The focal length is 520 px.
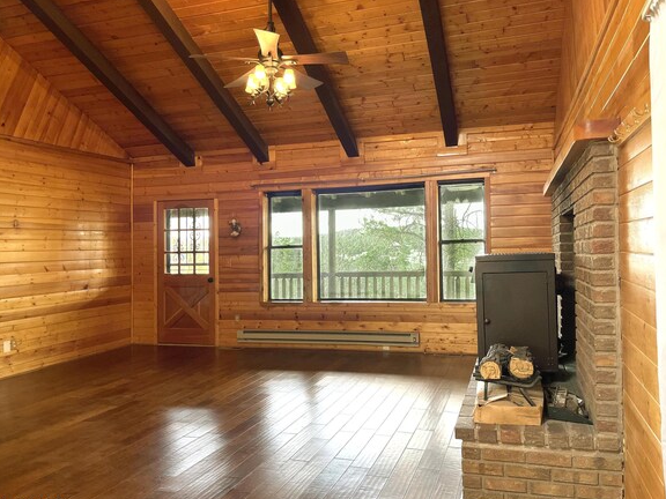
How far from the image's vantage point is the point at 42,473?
3.04 metres

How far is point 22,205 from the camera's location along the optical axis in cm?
607

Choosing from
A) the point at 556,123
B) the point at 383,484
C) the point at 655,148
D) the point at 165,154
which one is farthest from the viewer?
the point at 165,154

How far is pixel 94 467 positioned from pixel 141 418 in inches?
37.0

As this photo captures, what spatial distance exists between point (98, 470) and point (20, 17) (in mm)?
5052

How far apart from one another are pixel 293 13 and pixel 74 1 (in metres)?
2.40

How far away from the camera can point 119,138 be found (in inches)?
292

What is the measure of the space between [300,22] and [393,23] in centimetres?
93

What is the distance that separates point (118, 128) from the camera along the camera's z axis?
23.7ft

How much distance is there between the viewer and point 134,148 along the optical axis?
7596 mm

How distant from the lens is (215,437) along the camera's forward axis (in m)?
3.61

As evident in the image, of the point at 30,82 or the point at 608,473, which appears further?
the point at 30,82

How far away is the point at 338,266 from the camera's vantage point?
7624mm

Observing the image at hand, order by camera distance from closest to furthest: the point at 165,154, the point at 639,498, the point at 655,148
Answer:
the point at 655,148
the point at 639,498
the point at 165,154

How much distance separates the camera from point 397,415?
4085 mm

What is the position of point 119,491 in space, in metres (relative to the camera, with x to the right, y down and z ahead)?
(-1.15, 1.31, 2.76)

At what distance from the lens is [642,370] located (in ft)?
6.65

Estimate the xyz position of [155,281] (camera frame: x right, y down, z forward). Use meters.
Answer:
(-2.67, 0.48, 7.75)

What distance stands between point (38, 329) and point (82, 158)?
7.66 ft

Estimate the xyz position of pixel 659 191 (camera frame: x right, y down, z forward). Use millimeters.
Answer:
(919, -164, 1461)

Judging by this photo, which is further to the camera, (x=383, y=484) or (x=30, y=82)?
(x=30, y=82)

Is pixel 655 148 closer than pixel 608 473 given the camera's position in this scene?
Yes

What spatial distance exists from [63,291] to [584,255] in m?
6.18
